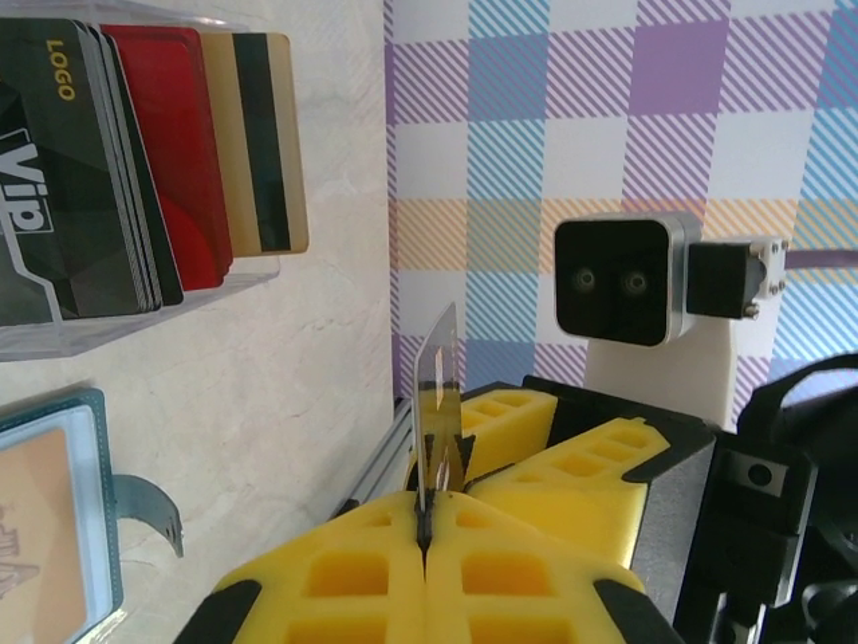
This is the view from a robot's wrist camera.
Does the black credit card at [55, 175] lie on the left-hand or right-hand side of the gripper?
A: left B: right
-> A
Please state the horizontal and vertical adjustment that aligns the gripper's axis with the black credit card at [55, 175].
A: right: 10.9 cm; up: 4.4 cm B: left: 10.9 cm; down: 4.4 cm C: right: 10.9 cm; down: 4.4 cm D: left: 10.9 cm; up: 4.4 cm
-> D
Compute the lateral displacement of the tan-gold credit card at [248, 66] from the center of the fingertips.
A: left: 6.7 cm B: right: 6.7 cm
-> A
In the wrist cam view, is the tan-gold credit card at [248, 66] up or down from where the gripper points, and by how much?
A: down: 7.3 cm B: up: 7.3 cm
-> B
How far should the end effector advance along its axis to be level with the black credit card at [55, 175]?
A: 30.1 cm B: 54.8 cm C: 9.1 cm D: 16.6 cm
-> C
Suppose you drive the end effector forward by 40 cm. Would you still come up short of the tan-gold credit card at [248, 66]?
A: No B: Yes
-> A
